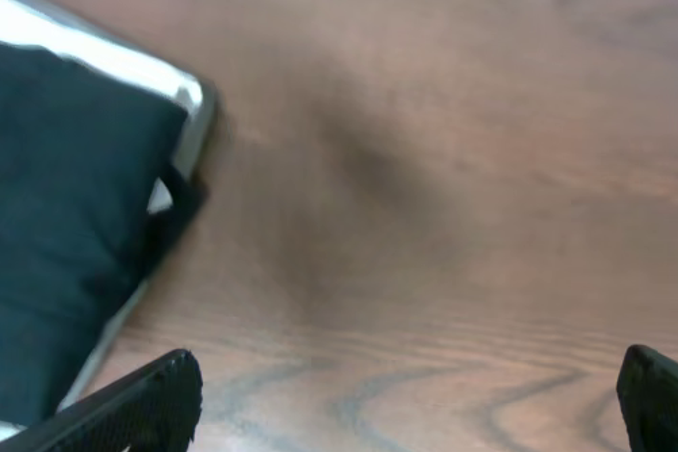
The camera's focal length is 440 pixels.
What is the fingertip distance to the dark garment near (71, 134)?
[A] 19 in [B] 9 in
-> [B]
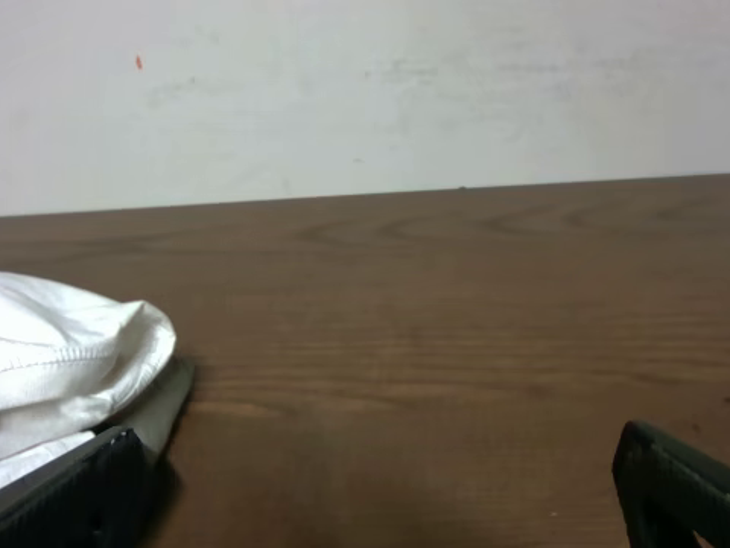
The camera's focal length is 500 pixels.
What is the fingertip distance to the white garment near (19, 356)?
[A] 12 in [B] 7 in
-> [B]
